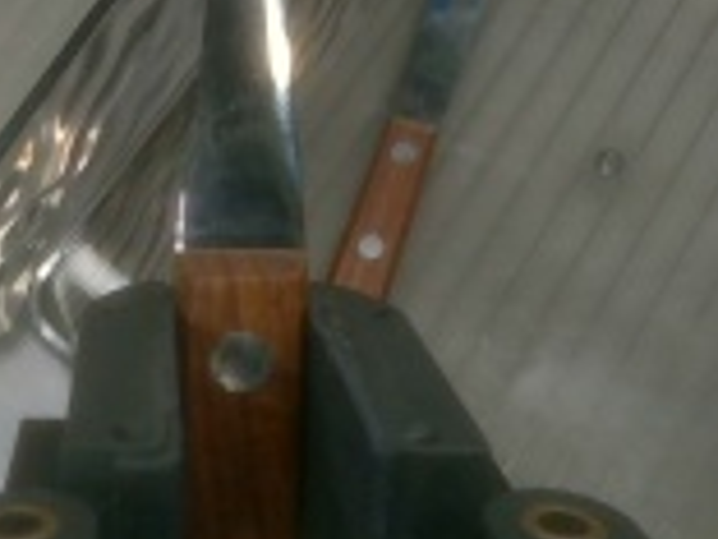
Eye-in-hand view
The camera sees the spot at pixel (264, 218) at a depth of 9 cm.
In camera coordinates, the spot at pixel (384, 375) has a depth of 8 cm.
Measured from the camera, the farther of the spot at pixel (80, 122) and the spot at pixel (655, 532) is the spot at pixel (655, 532).
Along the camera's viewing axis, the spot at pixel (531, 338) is 25 cm out.
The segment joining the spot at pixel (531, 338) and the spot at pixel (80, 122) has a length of 12 cm.
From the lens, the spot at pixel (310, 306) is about 9 cm away.
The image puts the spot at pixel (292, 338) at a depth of 9 cm.
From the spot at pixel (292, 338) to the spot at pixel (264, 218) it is 1 cm.
